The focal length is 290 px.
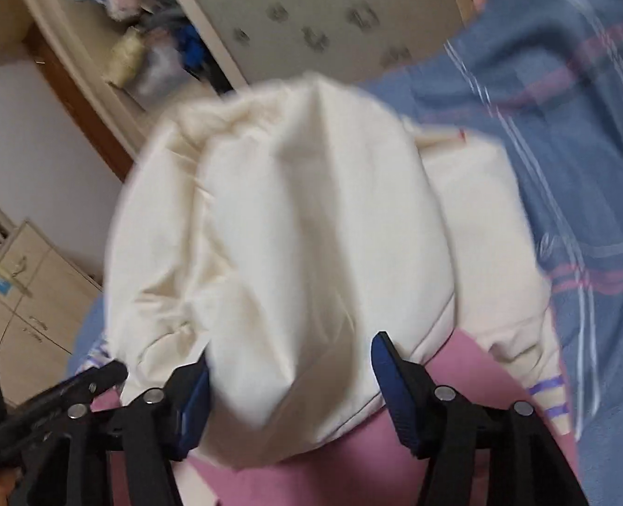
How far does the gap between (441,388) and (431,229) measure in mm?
77

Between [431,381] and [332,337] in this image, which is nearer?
[431,381]

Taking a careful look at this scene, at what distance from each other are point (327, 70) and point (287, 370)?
0.878 meters

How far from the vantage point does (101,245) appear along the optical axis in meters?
1.542

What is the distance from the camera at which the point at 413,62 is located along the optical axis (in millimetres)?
672

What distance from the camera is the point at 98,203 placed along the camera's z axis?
1.549 meters

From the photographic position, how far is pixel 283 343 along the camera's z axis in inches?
3.86

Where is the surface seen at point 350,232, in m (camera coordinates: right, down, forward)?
(0.019, -0.010, 0.139)

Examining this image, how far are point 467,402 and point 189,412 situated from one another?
8.3 centimetres

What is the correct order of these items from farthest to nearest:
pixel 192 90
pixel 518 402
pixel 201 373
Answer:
pixel 192 90 > pixel 201 373 > pixel 518 402

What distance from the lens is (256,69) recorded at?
2.462ft

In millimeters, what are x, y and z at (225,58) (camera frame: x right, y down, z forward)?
(-258, -608, 711)

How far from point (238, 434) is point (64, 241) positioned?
74.74 inches

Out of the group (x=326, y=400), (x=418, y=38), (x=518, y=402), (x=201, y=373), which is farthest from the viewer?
(x=418, y=38)

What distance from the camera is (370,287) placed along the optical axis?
0.422 ft

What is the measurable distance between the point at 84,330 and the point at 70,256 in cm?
138.8

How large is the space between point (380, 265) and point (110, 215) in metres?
2.111

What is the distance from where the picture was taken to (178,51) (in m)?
0.741

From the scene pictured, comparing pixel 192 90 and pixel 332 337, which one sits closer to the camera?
pixel 332 337

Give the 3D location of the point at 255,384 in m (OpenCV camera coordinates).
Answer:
(-0.020, 0.047, 0.092)

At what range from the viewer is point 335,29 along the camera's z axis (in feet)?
2.077

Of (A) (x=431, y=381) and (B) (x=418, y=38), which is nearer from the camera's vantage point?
(A) (x=431, y=381)

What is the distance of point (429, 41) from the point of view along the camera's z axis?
60.7 centimetres
